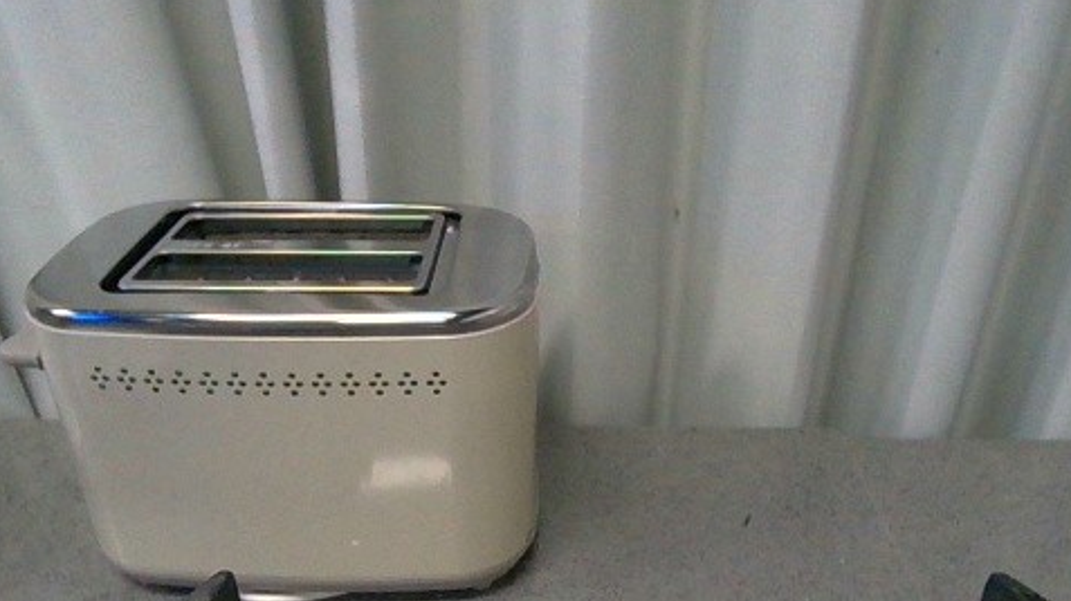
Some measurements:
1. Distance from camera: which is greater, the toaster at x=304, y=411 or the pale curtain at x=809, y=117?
the pale curtain
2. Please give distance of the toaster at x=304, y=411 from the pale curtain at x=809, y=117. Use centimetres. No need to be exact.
35 centimetres
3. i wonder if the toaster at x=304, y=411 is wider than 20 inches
no
